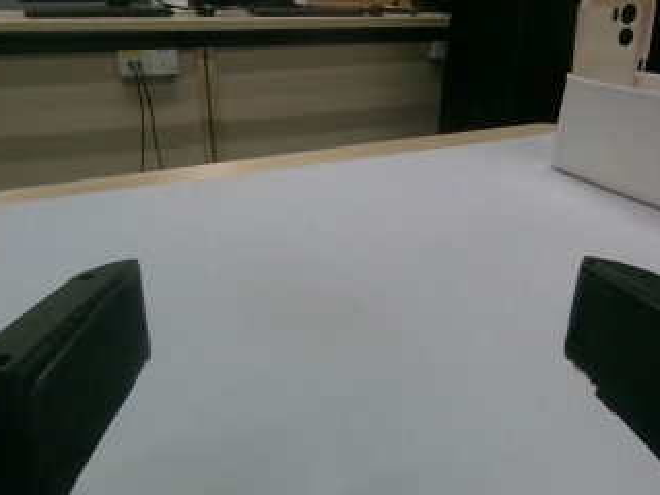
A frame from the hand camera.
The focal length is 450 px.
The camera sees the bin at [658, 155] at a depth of 393 mm.
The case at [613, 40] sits 456 mm from the camera.
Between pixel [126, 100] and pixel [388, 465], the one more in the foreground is pixel [388, 465].
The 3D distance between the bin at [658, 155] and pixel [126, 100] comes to 1345 mm.
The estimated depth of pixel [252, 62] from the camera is 1468 mm.
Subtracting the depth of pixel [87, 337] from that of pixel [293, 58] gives 1462 mm.
